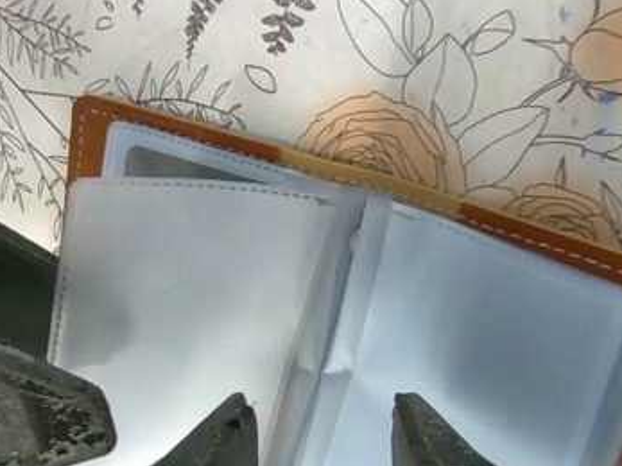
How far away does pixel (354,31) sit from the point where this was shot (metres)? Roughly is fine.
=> 0.17 m from the camera.
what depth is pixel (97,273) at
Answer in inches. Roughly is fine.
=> It's 6 in away.
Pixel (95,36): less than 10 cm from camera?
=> no
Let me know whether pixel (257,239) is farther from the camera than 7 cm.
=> yes
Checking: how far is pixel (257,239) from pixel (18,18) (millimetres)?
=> roughly 96 mm
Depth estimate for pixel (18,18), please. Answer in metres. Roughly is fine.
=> I'd estimate 0.21 m.
